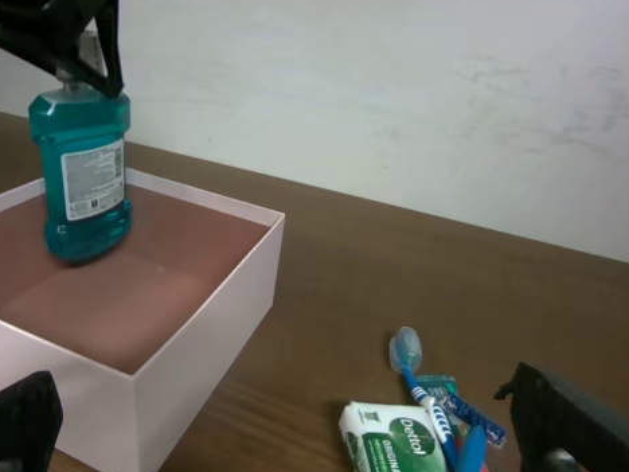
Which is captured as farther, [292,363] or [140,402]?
[292,363]

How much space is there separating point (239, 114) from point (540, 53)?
0.376 m

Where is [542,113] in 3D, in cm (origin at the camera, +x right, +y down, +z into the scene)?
(26.2, -14.2, 53.2)

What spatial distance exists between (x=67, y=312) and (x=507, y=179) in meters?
0.521

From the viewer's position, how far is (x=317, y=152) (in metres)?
0.620

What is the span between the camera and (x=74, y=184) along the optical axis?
0.311 meters

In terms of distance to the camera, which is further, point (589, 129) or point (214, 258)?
point (589, 129)

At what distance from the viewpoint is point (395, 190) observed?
0.618 metres

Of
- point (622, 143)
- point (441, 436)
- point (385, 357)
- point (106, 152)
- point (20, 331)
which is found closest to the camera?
point (20, 331)

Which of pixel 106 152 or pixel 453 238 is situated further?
pixel 453 238

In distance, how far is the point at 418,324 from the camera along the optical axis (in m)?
0.401

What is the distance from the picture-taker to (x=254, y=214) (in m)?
0.346

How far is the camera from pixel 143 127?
0.670m

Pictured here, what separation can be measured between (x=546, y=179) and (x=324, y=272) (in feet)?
1.034

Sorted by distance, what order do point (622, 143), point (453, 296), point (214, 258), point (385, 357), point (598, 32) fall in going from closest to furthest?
point (385, 357), point (214, 258), point (453, 296), point (598, 32), point (622, 143)

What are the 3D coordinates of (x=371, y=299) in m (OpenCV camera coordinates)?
(0.053, 0.060, 0.422)

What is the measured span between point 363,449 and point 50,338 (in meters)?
0.236

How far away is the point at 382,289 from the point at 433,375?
11.0 centimetres

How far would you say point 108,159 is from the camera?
325mm

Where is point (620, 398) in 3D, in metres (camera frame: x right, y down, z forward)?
(0.238, 0.127, 0.365)

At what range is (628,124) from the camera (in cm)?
51.8

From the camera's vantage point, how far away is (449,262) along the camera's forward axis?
512 millimetres

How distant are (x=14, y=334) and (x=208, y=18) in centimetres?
50.7
